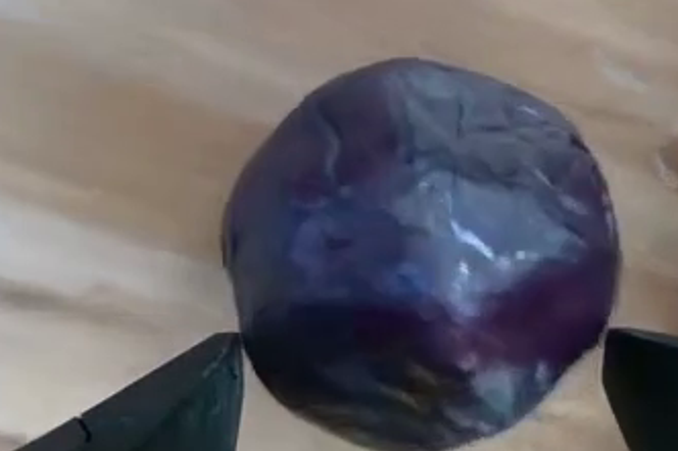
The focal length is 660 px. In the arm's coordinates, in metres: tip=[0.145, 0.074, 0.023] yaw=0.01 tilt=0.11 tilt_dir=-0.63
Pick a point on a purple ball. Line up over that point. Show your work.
Purple ball: pixel (415, 254)
Where the gripper would land: (425, 357)
Error right in the picture ≈ -0.004 m
Error up in the picture ≈ 0.024 m
Picture right, in the arm's axes = (cos(yaw), sin(yaw)) = (cos(0.01), sin(0.01)) = (1.000, 0.010)
Picture up, in the arm's axes = (-sin(yaw), cos(yaw)) = (-0.010, 1.000)
Move = error right · picture right + error up · picture up = -0.004 · (1.000, 0.010) + 0.024 · (-0.010, 1.000) = (-0.004, 0.024) m
New position = tip + move = (0.145, 0.074) + (-0.004, 0.024) = (0.141, 0.098) m
Length of the move = √((-0.004)² + 0.024²) = 0.024 m
Already lined up (within 0.02 m)? 0.024 ≥ 0.02, so no
